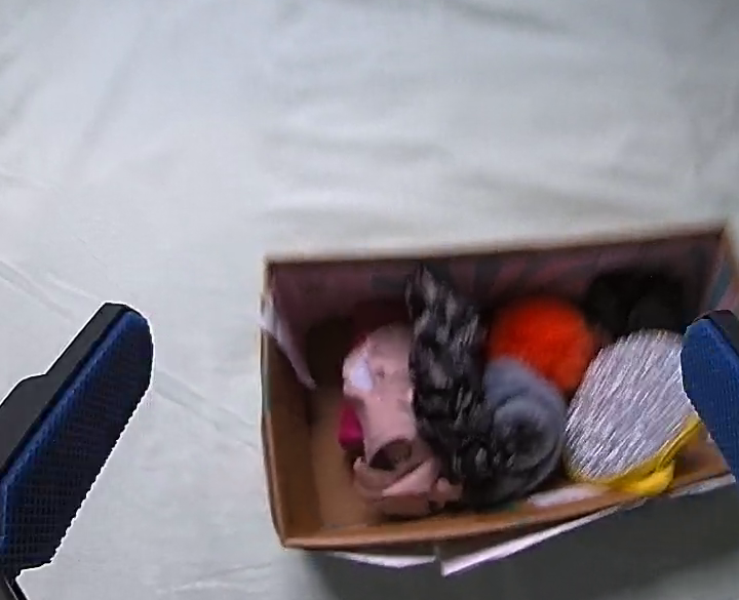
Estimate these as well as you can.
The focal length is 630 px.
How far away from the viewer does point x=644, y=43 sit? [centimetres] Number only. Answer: 55
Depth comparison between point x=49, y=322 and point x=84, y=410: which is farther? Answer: point x=49, y=322
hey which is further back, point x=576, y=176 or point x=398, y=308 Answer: point x=576, y=176
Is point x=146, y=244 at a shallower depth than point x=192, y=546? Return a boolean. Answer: false
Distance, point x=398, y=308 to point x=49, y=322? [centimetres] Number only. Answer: 27
